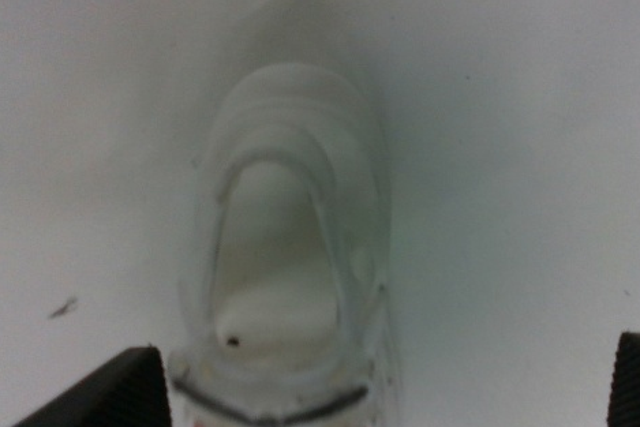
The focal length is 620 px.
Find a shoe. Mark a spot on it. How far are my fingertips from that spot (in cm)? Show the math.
Where the fingertips would meet: pixel (397, 412), depth ≈ 11.9 cm
Shoe: pixel (284, 371), depth ≈ 13.3 cm
Forward = object depth − fingertip depth = 13.3 − 11.9 = 1.4 cm
Right of the fingertips ≈ -2.4 cm
Down from the fingertips ≈ -0.5 cm
Distance = √(forward² + right² + down²) = √(1.4² + (-2.4)² + (-0.5)²) = 2.8 cm
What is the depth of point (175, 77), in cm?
15.3
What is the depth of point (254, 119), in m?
0.150
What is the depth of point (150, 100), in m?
0.154
